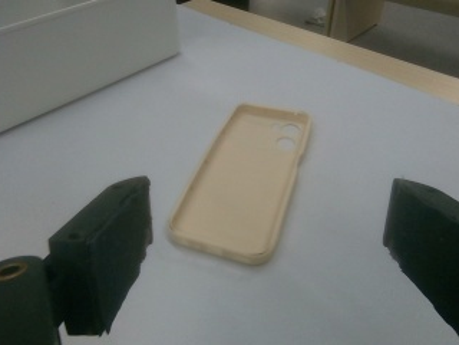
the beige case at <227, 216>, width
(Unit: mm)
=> roughly 84 mm
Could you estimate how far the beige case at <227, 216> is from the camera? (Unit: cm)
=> roughly 24.2 cm
